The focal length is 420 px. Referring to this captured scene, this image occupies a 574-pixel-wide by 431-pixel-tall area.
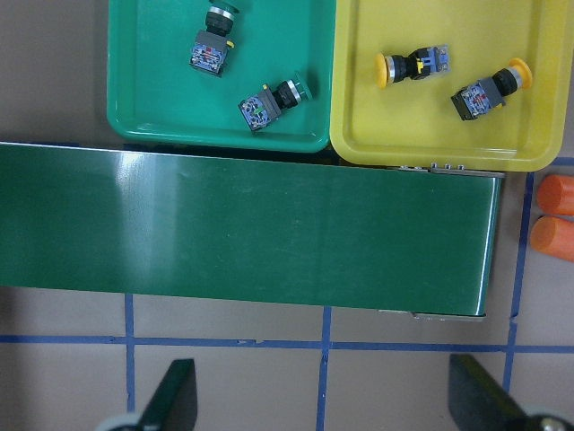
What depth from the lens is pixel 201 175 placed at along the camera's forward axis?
425 millimetres

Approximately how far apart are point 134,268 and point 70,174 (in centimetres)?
11.5

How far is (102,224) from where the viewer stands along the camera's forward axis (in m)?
0.427

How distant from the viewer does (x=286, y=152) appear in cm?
48.9

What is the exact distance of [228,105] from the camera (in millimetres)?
483

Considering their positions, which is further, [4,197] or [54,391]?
[54,391]

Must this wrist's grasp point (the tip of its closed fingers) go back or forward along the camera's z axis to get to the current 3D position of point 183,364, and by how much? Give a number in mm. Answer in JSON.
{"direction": "back", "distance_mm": 20}

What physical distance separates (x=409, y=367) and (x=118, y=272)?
1.211ft

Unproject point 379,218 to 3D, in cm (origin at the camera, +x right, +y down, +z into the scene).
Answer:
(9.5, 0.3, 43.4)

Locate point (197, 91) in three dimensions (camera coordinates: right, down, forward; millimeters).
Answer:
(-105, -143, 479)

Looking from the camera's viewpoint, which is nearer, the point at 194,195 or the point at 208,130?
the point at 194,195

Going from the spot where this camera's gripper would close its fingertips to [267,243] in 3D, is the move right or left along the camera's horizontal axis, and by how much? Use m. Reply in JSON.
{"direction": "left", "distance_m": 0.034}

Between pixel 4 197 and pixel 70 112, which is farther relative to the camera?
pixel 70 112

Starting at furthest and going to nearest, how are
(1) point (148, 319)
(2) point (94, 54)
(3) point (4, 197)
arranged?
(1) point (148, 319) → (2) point (94, 54) → (3) point (4, 197)

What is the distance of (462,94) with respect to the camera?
459mm

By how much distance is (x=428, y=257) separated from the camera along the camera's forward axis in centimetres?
44.0

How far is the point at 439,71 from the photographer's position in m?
0.449

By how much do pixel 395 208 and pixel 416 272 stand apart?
2.83 inches

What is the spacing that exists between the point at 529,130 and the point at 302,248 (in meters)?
0.305

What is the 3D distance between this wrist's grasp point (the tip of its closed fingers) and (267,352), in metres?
0.383

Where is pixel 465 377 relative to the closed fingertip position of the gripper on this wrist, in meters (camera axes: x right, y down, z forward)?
(0.044, -0.007, -0.029)

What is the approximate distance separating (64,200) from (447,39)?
45.4cm

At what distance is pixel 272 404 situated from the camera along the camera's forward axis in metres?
0.535

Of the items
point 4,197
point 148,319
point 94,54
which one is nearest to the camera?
point 4,197

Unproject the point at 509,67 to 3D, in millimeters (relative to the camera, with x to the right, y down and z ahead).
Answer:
(244, -163, 458)

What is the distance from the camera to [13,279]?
1.416ft

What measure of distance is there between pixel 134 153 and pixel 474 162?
0.367m
